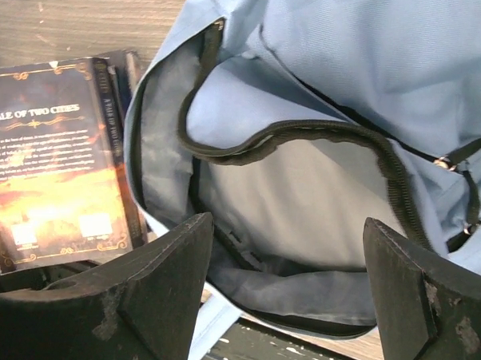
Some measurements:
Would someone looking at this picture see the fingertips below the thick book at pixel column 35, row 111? Yes.
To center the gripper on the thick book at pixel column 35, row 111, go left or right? Left.
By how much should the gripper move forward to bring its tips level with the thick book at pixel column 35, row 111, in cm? 20.8 cm.
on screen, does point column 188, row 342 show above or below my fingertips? Below.
